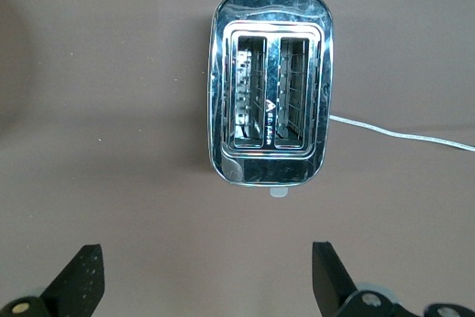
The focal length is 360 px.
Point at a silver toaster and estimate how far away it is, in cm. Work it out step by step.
Pixel: (270, 53)
Opposite edges: (208, 85), (330, 90)
Apparent size = sqrt((330 - 208)**2 + (90 - 85)**2) = 122 px
Actual size ~ 15.4 cm
Distance from the camera = focal length * actual size / apparent size = 360 * 15.4 / 122 = 45.4 cm
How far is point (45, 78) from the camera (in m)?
0.61
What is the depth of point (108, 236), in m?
0.66
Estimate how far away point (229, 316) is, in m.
0.69
